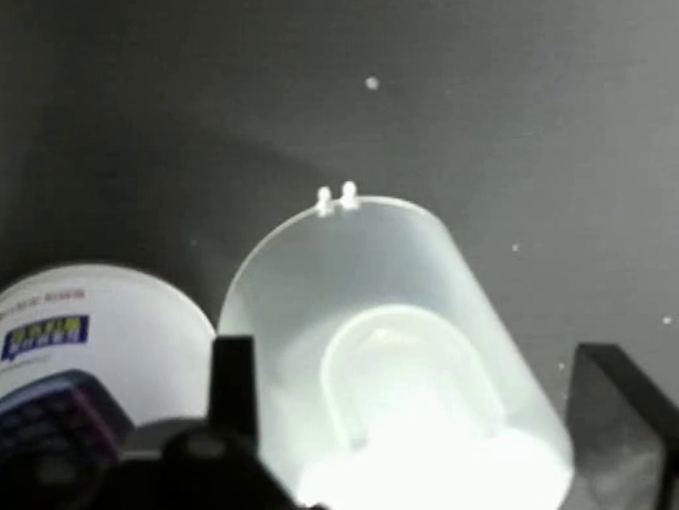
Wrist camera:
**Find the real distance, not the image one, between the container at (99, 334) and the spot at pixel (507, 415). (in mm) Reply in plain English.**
Around 81 mm.

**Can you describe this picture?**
A close view from a gripper shows a translucent plastic container between its dark fingers, with a white printed round object to the left on a dark surface.

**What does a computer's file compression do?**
It makes files take up less storage space by encoding their data more efficiently.

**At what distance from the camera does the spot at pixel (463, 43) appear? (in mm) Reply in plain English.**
The camera is 196 mm from the spot at pixel (463, 43).

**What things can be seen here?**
There is a translucent plastic container, a white round object with printed graphics, dark gripper fingers, and a dark surface with small white specks.

